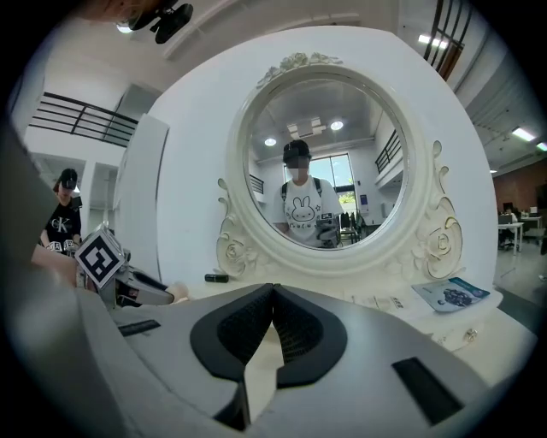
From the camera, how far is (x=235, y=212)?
13.96 inches

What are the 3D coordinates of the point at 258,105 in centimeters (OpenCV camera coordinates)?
(-5.0, -39.2, 36.1)

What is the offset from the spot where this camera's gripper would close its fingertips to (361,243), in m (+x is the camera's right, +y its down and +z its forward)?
(0.193, -0.001, 0.133)

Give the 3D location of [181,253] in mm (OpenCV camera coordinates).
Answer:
(-455, 173, 555)

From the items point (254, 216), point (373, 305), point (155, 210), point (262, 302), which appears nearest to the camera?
point (262, 302)

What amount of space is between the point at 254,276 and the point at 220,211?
0.241 metres

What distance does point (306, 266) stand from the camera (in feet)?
0.873

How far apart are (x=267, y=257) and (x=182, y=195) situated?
0.540 meters

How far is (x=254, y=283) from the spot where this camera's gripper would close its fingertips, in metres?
0.263

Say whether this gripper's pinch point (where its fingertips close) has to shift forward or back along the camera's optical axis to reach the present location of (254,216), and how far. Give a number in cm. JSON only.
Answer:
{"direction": "forward", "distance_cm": 22.0}

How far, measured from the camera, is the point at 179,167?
0.596 metres

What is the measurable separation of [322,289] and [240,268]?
0.223m

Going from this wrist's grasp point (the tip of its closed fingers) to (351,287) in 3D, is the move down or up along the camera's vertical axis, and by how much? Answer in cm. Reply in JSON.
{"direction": "down", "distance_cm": 9.4}

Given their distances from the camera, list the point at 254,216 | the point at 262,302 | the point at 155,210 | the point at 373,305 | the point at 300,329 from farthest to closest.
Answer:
1. the point at 155,210
2. the point at 254,216
3. the point at 373,305
4. the point at 262,302
5. the point at 300,329

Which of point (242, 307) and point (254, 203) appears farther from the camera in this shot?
point (254, 203)

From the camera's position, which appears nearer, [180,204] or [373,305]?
[373,305]

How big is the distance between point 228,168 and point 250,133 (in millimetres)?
151

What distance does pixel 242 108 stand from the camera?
1.178 ft

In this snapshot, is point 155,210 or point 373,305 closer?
point 373,305

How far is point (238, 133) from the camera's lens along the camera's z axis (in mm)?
360

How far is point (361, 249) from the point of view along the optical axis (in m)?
0.226

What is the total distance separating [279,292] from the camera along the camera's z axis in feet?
0.300

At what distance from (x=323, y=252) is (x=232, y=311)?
243 millimetres

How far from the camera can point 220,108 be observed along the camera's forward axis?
0.466 metres

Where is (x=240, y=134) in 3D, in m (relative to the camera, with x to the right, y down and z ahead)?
(-0.103, -0.270, 0.365)

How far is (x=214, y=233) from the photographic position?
0.439m

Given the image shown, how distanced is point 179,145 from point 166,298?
840 mm
